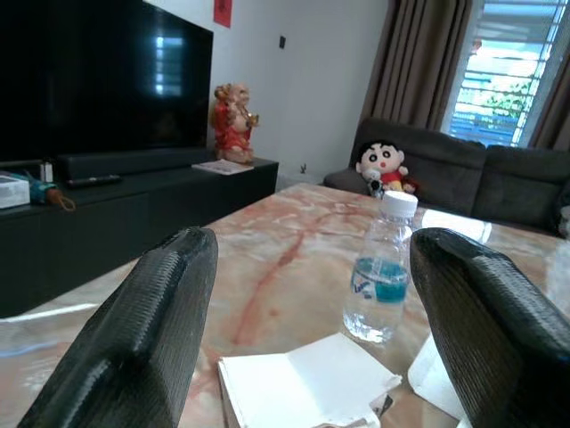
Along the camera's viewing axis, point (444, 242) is nine centimetres out.
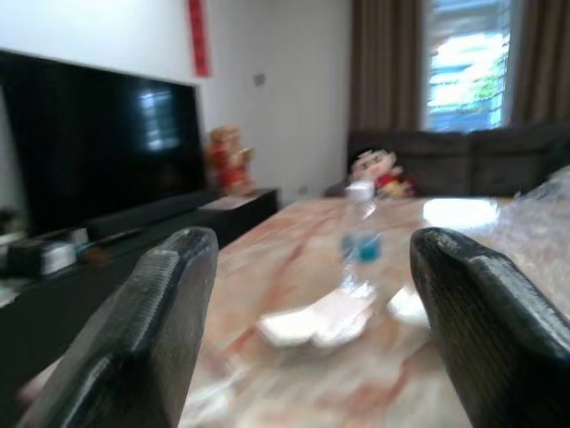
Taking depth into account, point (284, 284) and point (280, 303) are five centimetres apart.
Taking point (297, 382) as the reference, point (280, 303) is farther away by fourteen centimetres.
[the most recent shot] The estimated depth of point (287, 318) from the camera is thirty-eight centimetres.
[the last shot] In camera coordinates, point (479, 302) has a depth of seven centimetres.
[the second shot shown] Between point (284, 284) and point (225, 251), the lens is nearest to point (284, 284).
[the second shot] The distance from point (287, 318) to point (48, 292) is eighty-three centimetres.
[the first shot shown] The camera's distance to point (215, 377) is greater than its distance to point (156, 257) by eighteen centimetres.
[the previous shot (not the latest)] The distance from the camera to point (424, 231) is ten centimetres.
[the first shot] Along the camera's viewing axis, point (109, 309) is six centimetres out.
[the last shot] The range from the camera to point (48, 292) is ninety-two centimetres.
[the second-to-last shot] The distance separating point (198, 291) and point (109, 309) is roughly two centimetres.
